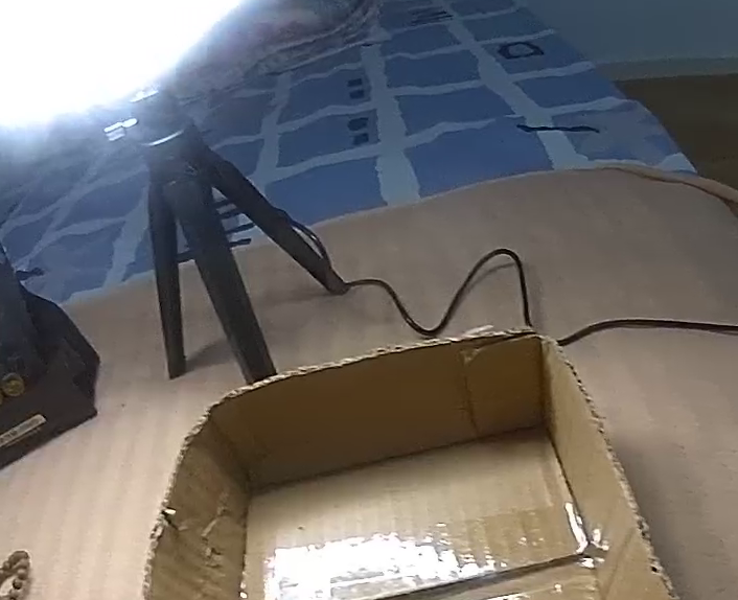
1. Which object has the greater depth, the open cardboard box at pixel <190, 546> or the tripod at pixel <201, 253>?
the tripod
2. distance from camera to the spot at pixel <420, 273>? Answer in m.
roughly 0.439 meters
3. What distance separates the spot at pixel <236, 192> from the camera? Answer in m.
roughly 0.359 meters
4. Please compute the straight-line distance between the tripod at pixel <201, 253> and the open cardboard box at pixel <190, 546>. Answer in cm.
roughly 15.1 centimeters
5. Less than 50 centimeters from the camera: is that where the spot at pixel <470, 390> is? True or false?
true
